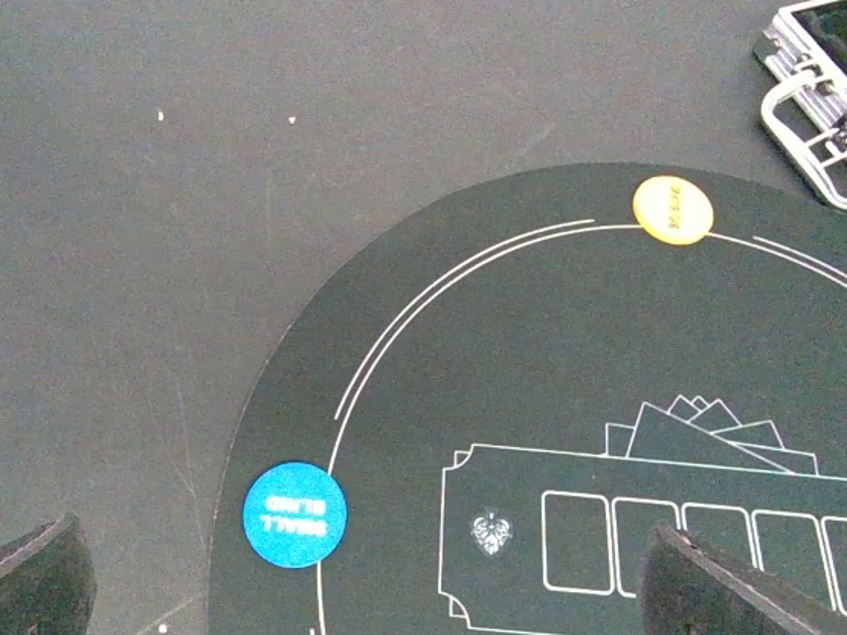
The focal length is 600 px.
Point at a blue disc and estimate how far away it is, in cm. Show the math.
Pixel: (295, 515)
Edge pixels: (295, 461), (295, 568)
Apparent size = 568 - 461 = 107 px
True size ≈ 5.0 cm
Depth = focal length × true size / apparent size = 600 × 5.0 / 107 = 28.0 cm
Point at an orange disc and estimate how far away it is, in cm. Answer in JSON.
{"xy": [673, 211], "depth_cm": 36.9}
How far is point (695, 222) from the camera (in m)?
0.367
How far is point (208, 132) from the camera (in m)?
0.382
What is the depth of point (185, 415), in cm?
30.5
